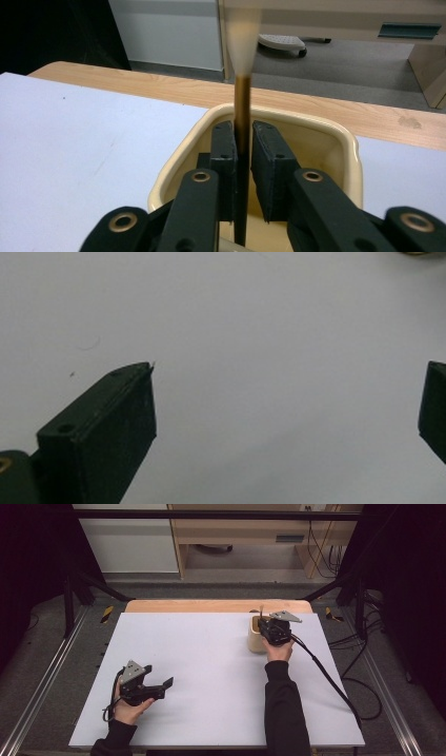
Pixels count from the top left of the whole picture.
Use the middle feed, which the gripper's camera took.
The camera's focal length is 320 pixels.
How far away from the viewer does point (100, 254) sit? Round it. -> About 30 centimeters.
How far away from the viewer does point (75, 483) sit? Round it. -> About 7 centimeters.
How far away from the viewer does point (194, 257) sit? Round it. -> About 31 centimeters.
How far away from the viewer does point (182, 436) sit? Round it. -> About 18 centimeters.
How far away from the viewer does point (246, 301) sit? Round it. -> About 26 centimeters.
How far away from the viewer does point (78, 278) sit? Round it. -> About 28 centimeters.
Where along the depth axis is point (96, 457), counting from the camera? Round it. -> About 7 centimeters.
Give the 3D distance separating point (182, 436) and point (194, 257). Round it. -> About 19 centimeters.
